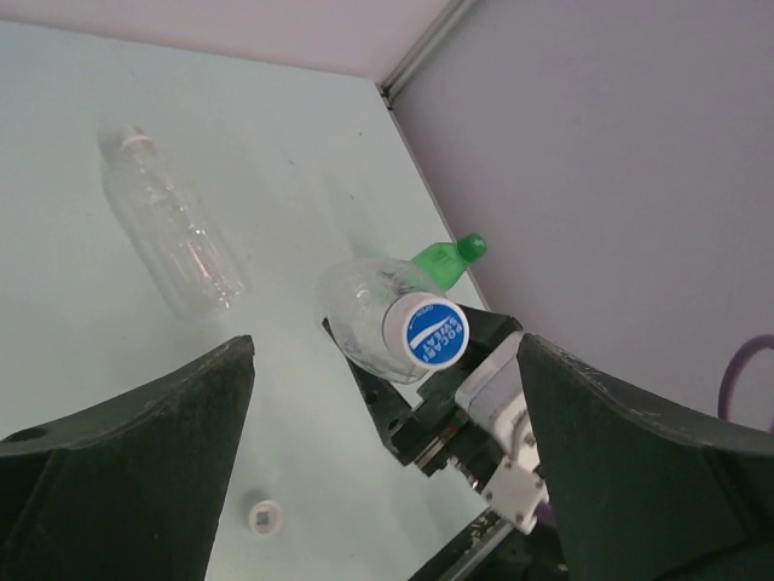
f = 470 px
Operator: In the camera image, if the gripper moves a little to the right, is it moving away from or toward the green cap at x=472, y=247?
Robot: Toward.
Operator: Sideways bump of the green cap at x=472, y=247 with the gripper: leading edge is right or left, camera view?
Robot: Right.
Operator: If the gripper moves right in the camera's view, relative to the green bottle at x=444, y=260 is it heading toward it or away from it?
Robot: Toward it.
